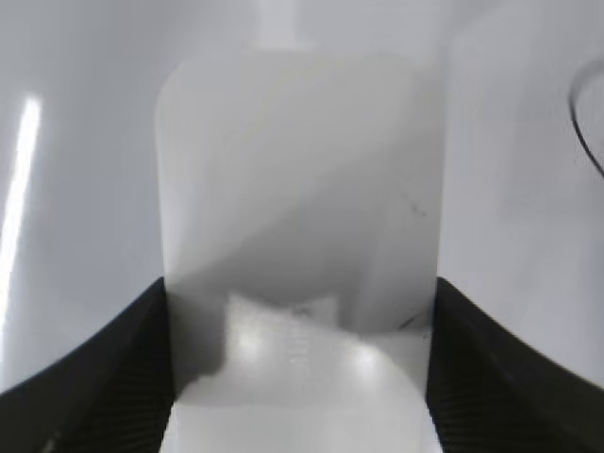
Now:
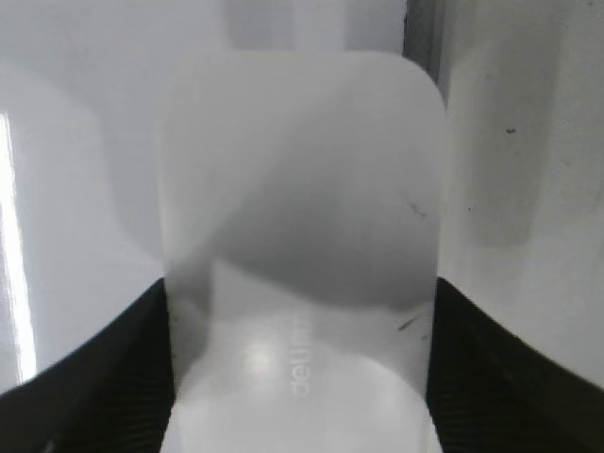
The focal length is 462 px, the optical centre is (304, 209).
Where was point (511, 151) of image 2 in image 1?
out of view
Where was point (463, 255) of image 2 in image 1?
out of view
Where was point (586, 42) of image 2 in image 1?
out of view
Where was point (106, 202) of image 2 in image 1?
hidden
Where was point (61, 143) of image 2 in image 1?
hidden
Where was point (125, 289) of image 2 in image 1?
hidden
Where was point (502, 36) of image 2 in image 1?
out of view
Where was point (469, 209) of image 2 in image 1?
out of view
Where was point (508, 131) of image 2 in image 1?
out of view
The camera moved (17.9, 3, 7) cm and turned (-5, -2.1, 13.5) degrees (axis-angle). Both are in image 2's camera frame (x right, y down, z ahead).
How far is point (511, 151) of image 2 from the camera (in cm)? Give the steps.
In image 1: out of view, so can't triangulate
Depth ≈ 18.9 cm
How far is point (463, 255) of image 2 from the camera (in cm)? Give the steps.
In image 1: out of view, so can't triangulate
Depth ≈ 20.0 cm
